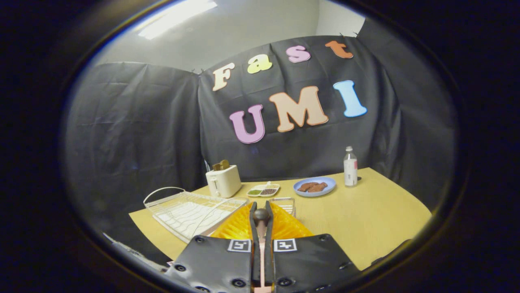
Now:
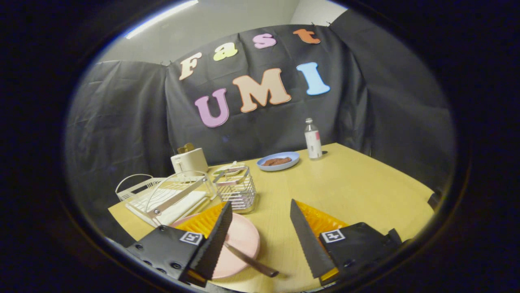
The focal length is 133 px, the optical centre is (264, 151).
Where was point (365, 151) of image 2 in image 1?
[394, 176]
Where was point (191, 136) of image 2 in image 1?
[225, 151]
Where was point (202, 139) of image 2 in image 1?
[236, 155]
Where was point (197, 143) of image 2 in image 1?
[231, 159]
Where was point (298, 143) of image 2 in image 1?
[332, 166]
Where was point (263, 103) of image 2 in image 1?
[300, 123]
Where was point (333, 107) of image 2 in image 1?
[370, 130]
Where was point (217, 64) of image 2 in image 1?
[252, 78]
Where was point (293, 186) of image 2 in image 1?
[329, 215]
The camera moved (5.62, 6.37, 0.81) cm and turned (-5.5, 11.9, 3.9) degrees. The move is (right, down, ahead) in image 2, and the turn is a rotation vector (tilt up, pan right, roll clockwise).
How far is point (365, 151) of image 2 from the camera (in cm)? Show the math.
Same point in image 1: (394, 176)
Lens distortion: too large to triangulate
Depth by eye ≈ 70.7 cm
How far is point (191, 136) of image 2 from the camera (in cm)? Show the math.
Same point in image 1: (225, 151)
Lens distortion: too large to triangulate
Depth by eye ≈ 101.4 cm
